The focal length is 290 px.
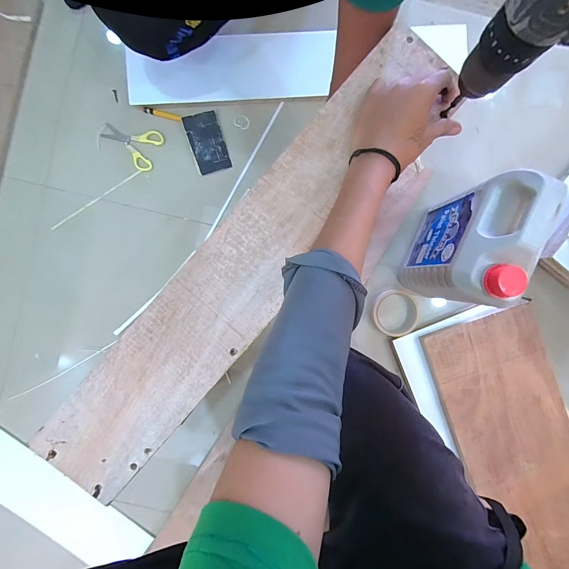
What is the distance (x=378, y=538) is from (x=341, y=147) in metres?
0.433

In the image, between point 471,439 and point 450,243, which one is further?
point 471,439

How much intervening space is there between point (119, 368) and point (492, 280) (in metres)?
0.473

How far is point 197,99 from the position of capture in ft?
1.908

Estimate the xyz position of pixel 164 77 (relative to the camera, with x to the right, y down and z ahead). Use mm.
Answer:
(-230, -397, 562)

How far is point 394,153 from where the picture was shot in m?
0.289

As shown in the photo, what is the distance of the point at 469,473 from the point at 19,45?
1212 millimetres

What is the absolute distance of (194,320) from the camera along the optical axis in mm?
341

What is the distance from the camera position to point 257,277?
341mm

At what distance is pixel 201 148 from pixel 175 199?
0.113 metres

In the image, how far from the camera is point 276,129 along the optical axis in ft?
1.954

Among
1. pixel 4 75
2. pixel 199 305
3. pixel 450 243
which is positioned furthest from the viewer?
pixel 4 75

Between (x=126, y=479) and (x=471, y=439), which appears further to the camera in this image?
(x=471, y=439)

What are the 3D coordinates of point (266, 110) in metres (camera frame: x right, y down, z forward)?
(-0.037, -0.352, 0.593)

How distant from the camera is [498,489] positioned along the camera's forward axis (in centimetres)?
57.4

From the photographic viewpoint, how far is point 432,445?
31.4cm

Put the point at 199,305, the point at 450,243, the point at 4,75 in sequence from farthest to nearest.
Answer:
the point at 4,75
the point at 450,243
the point at 199,305

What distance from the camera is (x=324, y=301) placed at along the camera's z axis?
0.732ft

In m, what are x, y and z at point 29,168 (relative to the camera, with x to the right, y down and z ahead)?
(-0.503, -0.228, 0.579)

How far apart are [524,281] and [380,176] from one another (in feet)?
0.829

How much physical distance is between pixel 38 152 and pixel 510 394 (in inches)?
41.18

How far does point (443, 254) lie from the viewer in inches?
17.81

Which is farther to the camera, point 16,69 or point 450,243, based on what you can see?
point 16,69
